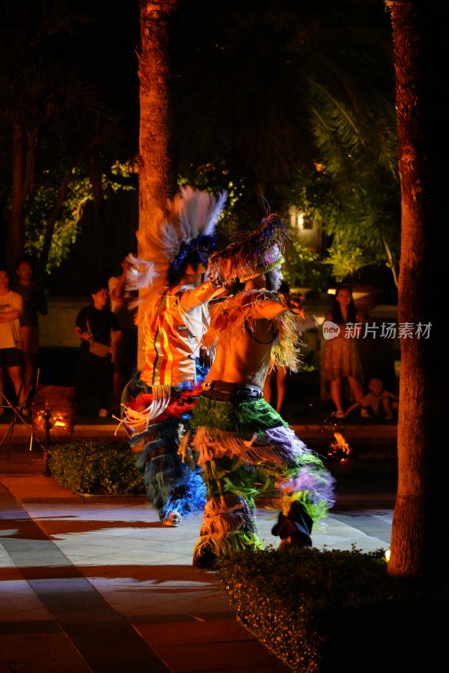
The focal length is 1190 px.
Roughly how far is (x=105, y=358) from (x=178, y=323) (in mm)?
7441

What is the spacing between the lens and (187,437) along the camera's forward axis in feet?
29.4

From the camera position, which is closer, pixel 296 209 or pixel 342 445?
pixel 342 445

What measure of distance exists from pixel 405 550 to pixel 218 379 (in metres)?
2.16

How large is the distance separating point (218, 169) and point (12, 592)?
50.5 ft

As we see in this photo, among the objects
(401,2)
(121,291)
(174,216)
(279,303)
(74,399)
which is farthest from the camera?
(121,291)

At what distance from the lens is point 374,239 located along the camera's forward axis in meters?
26.0

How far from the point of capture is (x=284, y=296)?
24.8 ft

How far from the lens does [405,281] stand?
20.0 feet

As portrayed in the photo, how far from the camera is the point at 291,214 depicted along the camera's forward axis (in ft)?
85.1

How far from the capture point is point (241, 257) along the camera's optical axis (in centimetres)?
779

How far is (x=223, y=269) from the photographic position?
796 centimetres

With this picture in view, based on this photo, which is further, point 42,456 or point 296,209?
point 296,209

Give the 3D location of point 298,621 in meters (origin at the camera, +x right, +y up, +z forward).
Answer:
(0.35, -1.33, 5.53)

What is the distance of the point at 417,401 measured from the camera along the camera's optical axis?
19.9 feet

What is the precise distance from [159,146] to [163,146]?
0.04m

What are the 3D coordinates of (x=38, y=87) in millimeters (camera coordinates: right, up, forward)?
(-2747, 3678, 17501)

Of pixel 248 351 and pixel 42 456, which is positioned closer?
pixel 248 351

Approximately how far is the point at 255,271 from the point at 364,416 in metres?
9.01

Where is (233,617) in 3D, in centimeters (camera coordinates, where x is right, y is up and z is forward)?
(5, -158, 668)

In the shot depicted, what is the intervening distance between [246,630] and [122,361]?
987cm

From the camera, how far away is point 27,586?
7311 mm

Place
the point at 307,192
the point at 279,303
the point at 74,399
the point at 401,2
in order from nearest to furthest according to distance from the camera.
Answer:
the point at 401,2 < the point at 279,303 < the point at 74,399 < the point at 307,192
